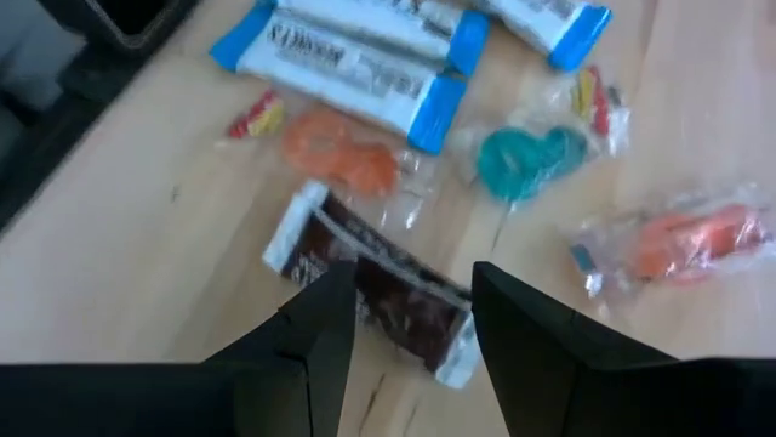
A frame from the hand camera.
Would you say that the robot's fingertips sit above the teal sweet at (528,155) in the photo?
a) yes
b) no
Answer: b) no
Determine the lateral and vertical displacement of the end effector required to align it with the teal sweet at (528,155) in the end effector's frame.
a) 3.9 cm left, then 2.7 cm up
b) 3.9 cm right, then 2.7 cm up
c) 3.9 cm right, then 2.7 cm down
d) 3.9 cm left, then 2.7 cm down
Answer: b) 3.9 cm right, then 2.7 cm up
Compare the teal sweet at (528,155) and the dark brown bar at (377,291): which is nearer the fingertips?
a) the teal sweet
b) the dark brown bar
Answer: b) the dark brown bar
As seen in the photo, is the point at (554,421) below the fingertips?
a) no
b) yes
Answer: b) yes
